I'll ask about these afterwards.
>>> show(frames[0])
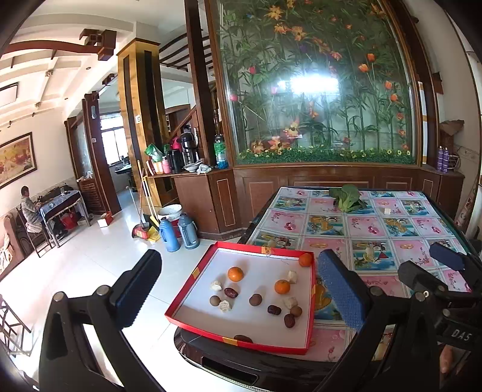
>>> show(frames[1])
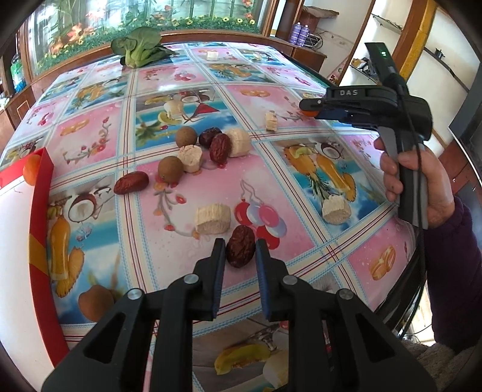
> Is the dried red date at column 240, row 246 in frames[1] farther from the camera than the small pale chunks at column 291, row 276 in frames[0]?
no
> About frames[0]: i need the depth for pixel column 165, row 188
2.18 metres
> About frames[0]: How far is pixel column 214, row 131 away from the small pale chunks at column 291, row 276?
1.65 metres
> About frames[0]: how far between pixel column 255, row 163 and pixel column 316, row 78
0.95 metres
